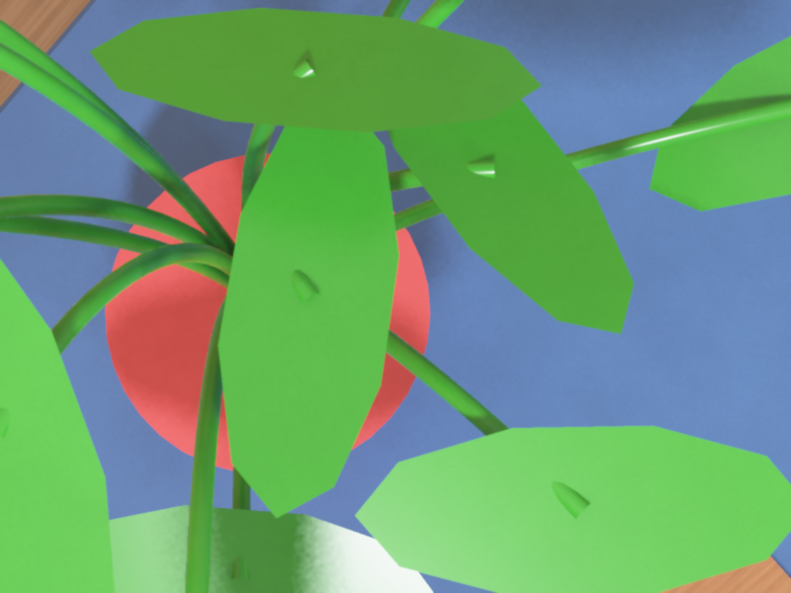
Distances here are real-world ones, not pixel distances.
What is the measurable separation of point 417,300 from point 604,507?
20.3 centimetres

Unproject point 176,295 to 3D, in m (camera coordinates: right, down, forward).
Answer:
(-0.058, 0.000, 0.639)

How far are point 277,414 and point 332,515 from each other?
0.279 meters

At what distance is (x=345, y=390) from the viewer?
437 millimetres

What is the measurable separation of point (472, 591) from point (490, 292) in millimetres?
89

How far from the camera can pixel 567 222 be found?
468 millimetres

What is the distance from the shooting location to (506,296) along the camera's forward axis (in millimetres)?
717

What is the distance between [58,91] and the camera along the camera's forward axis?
42.6 cm

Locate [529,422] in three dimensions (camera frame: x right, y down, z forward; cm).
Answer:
(3.9, 3.7, 71.1)

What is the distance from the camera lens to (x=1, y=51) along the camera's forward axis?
410 millimetres

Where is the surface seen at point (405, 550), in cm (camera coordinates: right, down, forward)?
(0.2, 4.6, 44.0)

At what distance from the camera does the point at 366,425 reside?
633 millimetres

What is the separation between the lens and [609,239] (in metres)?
0.468

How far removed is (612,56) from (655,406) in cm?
10.7

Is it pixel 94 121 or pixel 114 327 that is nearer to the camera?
pixel 94 121

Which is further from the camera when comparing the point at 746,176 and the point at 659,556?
the point at 746,176

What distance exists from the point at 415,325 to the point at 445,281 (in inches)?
3.22

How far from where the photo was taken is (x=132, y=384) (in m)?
0.635

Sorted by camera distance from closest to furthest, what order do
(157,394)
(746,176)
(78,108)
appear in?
(78,108) < (746,176) < (157,394)

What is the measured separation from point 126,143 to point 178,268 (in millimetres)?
186

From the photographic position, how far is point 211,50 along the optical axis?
44.2 centimetres

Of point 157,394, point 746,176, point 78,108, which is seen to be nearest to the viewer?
point 78,108

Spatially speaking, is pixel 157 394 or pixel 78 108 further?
pixel 157 394
